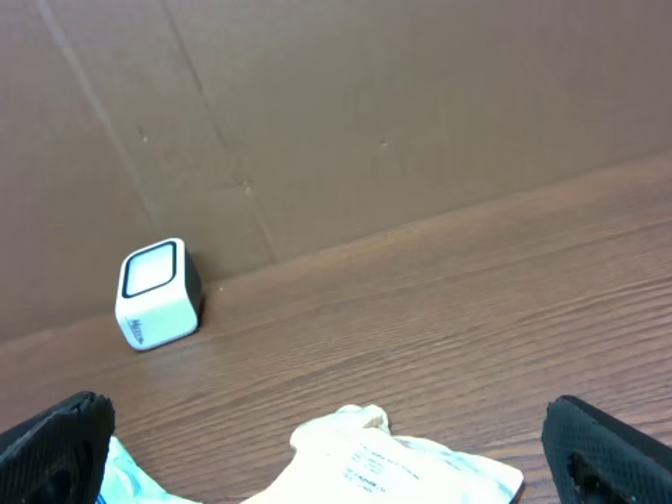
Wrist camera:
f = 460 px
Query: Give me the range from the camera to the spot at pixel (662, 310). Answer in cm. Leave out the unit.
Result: 34.1
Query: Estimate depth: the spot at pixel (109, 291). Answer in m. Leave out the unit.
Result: 0.705
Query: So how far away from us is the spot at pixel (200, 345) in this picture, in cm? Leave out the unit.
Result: 52.0
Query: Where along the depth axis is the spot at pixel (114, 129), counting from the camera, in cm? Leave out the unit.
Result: 59.1
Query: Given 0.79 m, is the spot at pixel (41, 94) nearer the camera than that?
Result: Yes
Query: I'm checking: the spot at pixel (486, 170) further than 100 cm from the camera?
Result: No
